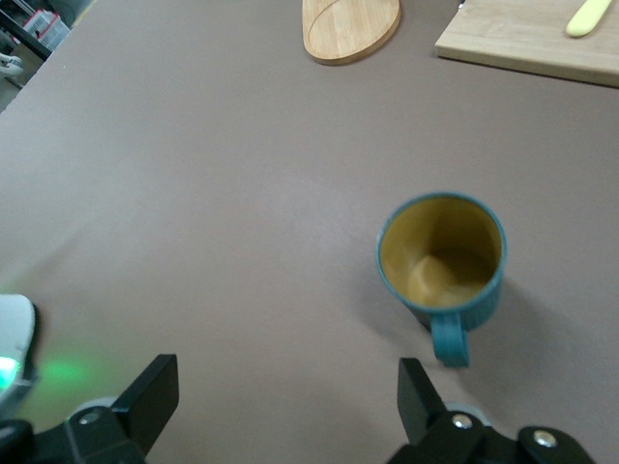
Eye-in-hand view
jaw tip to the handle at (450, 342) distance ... 4.5 in
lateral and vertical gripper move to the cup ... right by 4.8 in and up by 1.5 in
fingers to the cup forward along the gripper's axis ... 6.5 in
